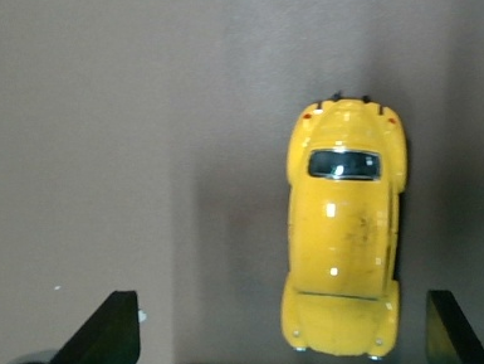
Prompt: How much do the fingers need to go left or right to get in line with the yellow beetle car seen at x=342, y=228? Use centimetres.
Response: 1.9 centimeters to the right

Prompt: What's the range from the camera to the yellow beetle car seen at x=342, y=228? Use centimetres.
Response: Roughly 15.7 centimeters

